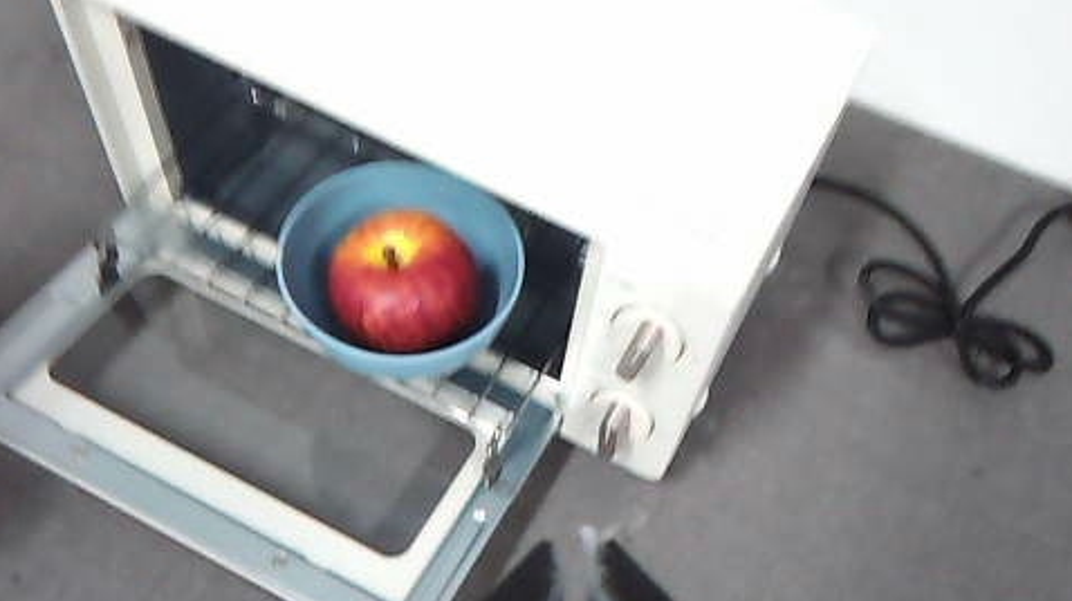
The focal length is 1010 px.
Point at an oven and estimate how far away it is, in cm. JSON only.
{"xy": [308, 7], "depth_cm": 48.3}
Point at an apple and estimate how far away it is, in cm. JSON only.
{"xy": [402, 281], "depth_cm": 47.5}
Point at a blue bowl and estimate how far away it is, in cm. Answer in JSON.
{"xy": [364, 191], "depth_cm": 52.2}
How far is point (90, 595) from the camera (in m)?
0.52
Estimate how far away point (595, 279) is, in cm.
46.0
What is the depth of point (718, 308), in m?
0.43
